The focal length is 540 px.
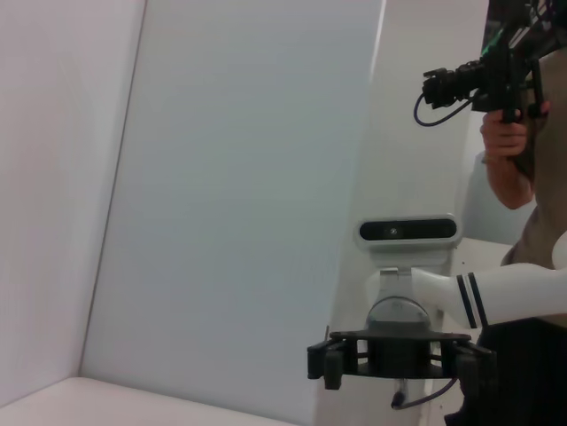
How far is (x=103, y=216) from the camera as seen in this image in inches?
33.55

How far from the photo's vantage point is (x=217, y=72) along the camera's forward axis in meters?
0.849

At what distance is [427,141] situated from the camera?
1.742m

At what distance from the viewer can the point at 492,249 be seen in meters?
1.726

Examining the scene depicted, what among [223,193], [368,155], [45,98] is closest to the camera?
[45,98]

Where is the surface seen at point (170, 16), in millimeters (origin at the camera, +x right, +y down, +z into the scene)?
(-169, -314, 858)

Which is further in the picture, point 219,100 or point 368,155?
point 368,155

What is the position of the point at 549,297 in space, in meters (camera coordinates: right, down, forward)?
(0.265, 0.080, 0.531)

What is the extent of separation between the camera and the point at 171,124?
85.4 centimetres

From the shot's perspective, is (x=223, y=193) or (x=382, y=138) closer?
(x=223, y=193)

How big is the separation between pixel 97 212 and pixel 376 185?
1.094 m

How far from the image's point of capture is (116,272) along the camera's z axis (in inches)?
33.72

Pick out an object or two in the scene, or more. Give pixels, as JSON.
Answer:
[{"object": "person", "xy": [512, 187]}]

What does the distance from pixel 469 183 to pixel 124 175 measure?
4.272 ft

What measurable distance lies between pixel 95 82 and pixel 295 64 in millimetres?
297

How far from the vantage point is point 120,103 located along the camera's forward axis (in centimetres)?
83.8

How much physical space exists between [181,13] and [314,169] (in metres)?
0.324

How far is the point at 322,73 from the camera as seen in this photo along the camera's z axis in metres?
0.833
